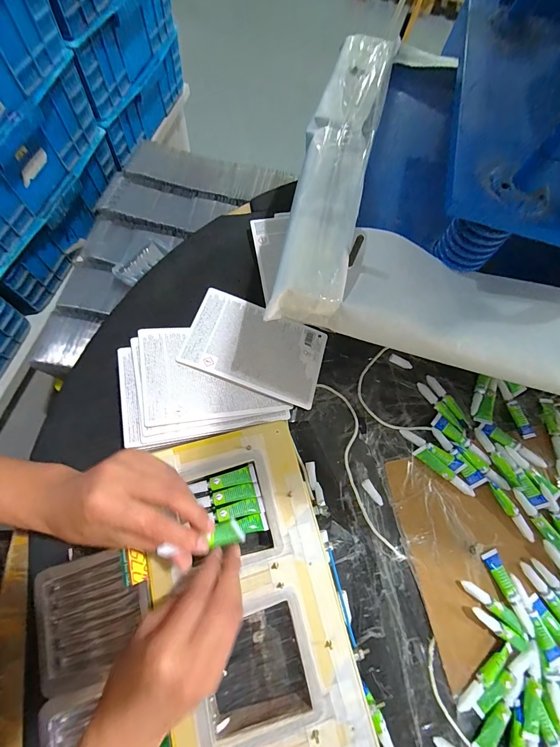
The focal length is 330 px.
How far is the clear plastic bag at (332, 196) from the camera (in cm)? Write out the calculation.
Endpoints: (367, 35), (301, 320)
True size ≈ 30.1 cm
Size in the image = √((367 − 301)² + (320 − 35)²) = 293 px
Distance = focal length × true size / size in the image = 330 × 30.1 / 293 = 33.9 cm
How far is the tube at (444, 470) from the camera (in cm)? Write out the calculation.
Endpoints: (415, 449), (475, 494)
True size ≈ 9.0 cm
Size in the image = √((475 − 415)² + (494 − 449)²) = 75 px
Distance = focal length × true size / size in the image = 330 × 9.0 / 75 = 39.6 cm
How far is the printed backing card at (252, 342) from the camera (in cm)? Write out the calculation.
Endpoints: (191, 323), (319, 372)
True size ≈ 17.2 cm
Size in the image = √((319 − 191)² + (372 − 323)²) = 137 px
Distance = focal length × true size / size in the image = 330 × 17.2 / 137 = 41.4 cm
